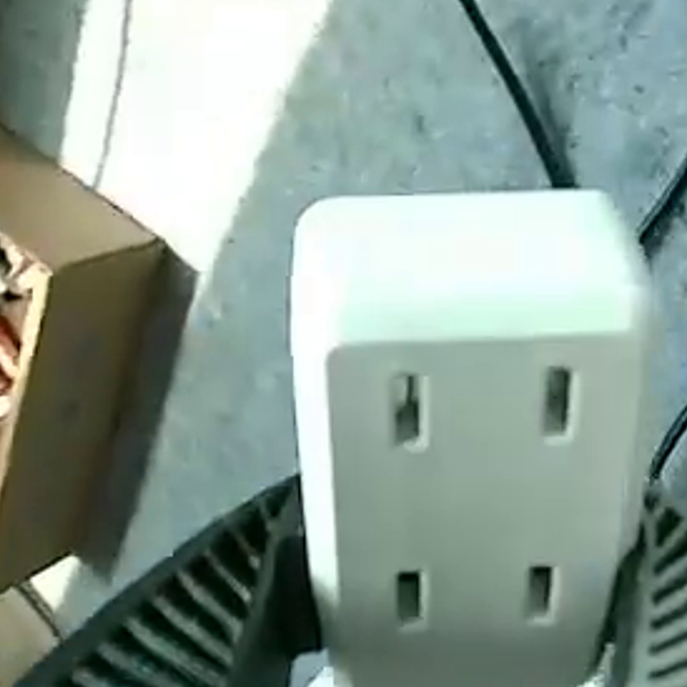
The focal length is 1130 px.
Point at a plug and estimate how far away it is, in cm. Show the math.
Location: (472, 329)
Edges: (300, 454), (648, 443)
Apparent span = √((648 - 300)² + (454 - 443)²) = 348 px
Physical span ≈ 3.3 cm
Depth = focal length × physical span / apparent span = 1130 × 3.3 / 348 = 10.7 cm
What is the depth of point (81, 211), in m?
0.39
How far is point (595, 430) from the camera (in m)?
0.10
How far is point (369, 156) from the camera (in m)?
0.34
